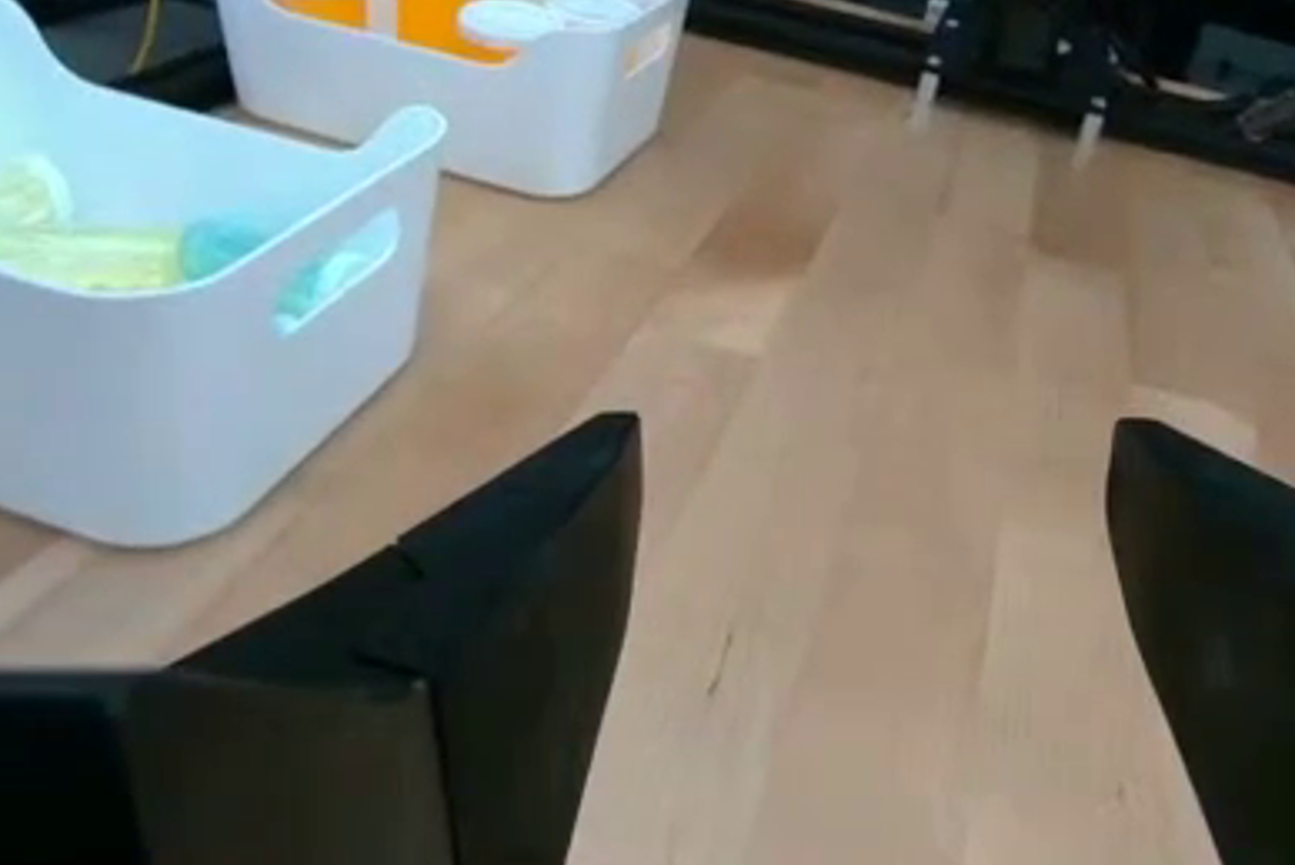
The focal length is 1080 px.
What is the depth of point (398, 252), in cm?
32.7
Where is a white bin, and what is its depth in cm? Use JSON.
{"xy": [115, 412], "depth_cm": 25.4}
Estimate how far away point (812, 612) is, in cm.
29.8
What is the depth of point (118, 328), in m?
0.24
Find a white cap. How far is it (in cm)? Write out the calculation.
Position in the image: (498, 21)
Endpoints: (458, 25), (562, 25)
Span in pixels = 562 - 458 = 104 px
Real span: about 4.4 cm
Depth = focal length * real span / span in pixels = 1080 * 4.4 / 104 = 45.7 cm
